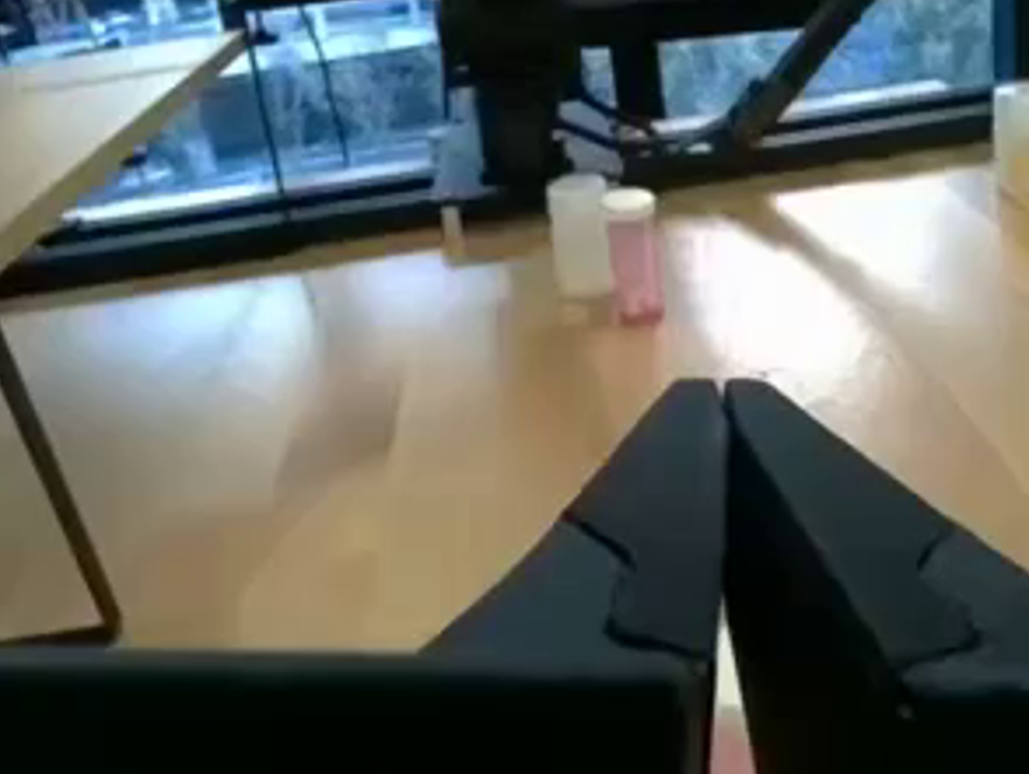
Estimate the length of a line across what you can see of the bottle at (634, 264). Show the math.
Actual size ~ 7.0 cm
Endpoints: (628, 189), (639, 322)
Size in the image = sqrt((639 - 628)**2 + (322 - 189)**2) = 133 px
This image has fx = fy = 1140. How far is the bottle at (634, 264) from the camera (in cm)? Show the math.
Depth = focal length * actual size / size in the image = 1140 * 7.0 / 133 = 60.0 cm
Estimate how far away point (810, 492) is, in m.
0.078
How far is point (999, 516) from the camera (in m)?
0.390
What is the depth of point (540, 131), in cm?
74.1
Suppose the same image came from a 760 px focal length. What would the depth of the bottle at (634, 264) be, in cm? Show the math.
Depth = focal length * actual size / size in the image = 760 * 7.0 / 133 = 40.0 cm
